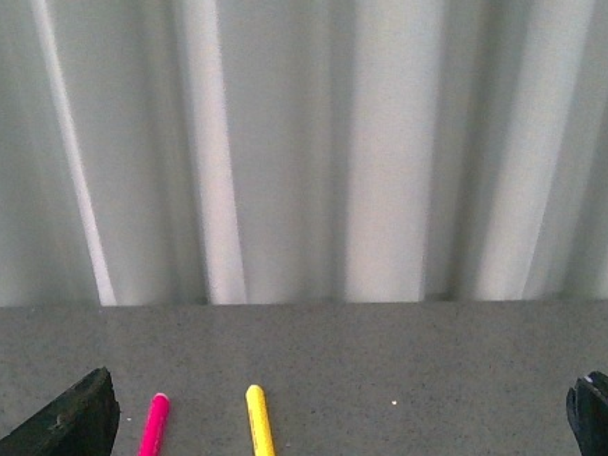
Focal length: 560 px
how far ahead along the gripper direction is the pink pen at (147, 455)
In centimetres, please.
23 cm

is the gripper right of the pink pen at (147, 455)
yes

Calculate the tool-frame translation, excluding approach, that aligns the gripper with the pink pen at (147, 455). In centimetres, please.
left: 12 cm / down: 29 cm

